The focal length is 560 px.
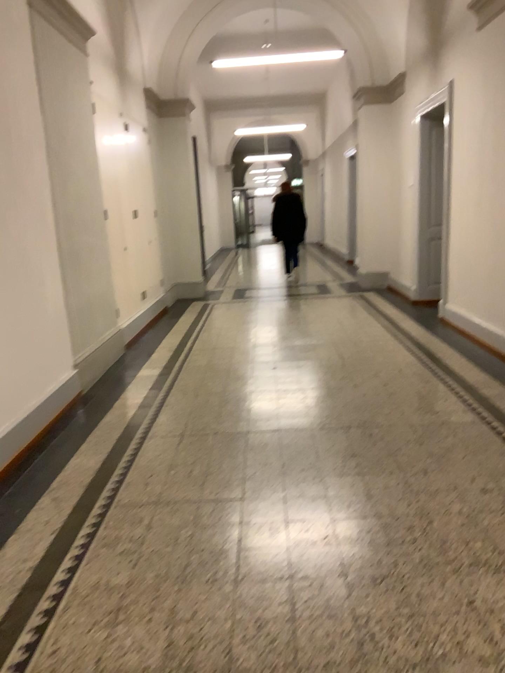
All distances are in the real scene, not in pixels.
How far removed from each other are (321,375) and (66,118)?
9.13ft

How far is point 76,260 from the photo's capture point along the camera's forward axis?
4.51 m

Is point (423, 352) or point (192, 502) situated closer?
point (192, 502)

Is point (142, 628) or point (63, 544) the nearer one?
point (142, 628)

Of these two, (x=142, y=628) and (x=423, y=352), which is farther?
(x=423, y=352)

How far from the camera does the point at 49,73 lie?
13.1ft

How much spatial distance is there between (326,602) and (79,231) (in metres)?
3.56

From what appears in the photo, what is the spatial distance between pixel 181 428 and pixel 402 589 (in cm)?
186

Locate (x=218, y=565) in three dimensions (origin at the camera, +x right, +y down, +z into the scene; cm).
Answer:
(-13, 91, 215)

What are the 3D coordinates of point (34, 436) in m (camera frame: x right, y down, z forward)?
(-1.27, 0.63, 3.29)

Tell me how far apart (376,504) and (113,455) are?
151 centimetres

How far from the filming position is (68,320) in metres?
4.39

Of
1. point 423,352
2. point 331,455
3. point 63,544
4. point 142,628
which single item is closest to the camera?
point 142,628

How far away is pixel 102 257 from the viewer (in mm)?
4980

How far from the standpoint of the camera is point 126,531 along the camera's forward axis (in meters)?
2.41

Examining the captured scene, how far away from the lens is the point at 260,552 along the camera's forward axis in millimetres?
2215

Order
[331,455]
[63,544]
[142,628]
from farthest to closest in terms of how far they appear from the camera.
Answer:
1. [331,455]
2. [63,544]
3. [142,628]

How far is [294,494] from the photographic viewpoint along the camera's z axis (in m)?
2.64

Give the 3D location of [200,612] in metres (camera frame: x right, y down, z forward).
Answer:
(-0.17, 0.96, 1.90)

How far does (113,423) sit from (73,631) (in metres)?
1.91

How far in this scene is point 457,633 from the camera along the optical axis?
175 centimetres

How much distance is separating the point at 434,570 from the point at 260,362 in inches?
116

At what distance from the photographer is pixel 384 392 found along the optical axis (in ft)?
13.1
